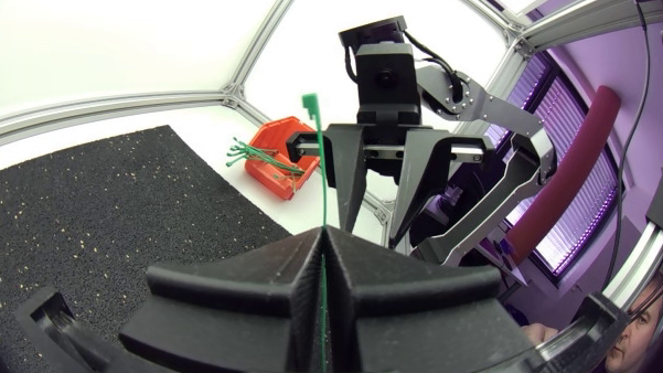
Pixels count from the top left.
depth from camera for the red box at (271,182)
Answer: approx. 52.8 cm
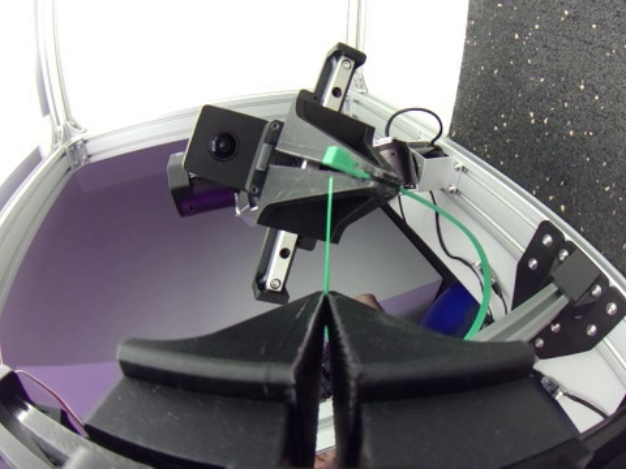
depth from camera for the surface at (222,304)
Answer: approx. 155.2 cm
